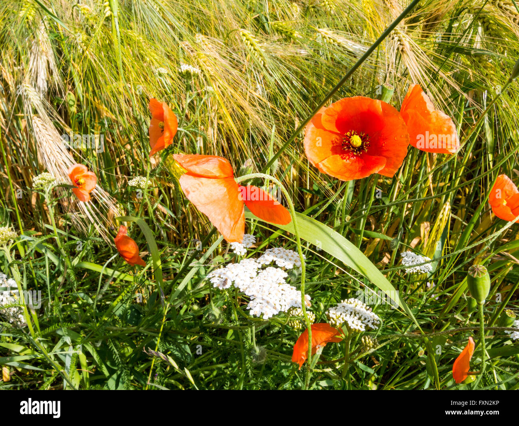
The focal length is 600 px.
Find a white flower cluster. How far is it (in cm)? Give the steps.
Position in the image: (259, 287)
Endpoints: (213, 270), (309, 306)
Size in the image = √((309 − 213)² + (306 − 270)²) = 103 px
Real size ≈ 6.5 cm
Depth = focal length × real size ÷ size in the image = 600 × 6.5 ÷ 103 = 37.9 cm
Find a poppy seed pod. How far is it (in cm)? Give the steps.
Position in the image: (478, 283)
Endpoints: (476, 265), (481, 304)
Size in the image = √((481 − 476)² + (304 − 265)²) = 39 px
Real size ≈ 2.4 cm
Depth = focal length × real size ÷ size in the image = 600 × 2.4 ÷ 39 = 36.9 cm
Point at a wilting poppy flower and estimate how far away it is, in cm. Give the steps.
Position in the image: (226, 195)
Endpoints: (173, 156), (286, 223)
Size in the image = √((286 − 173)² + (223 − 156)²) = 131 px
Real size ≈ 7.0 cm
Depth = focal length × real size ÷ size in the image = 600 × 7.0 ÷ 131 = 32.1 cm
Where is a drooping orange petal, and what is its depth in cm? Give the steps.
Position in the image: (218, 203)
Endpoints: (175, 159), (244, 232)
Size in the image = √((244 − 175)² + (232 − 159)²) = 100 px
Real size ≈ 5.3 cm
Depth = focal length × real size ÷ size in the image = 600 × 5.3 ÷ 100 = 31.8 cm
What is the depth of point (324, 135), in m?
0.394
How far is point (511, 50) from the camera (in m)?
0.501
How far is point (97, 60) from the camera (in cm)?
50.2
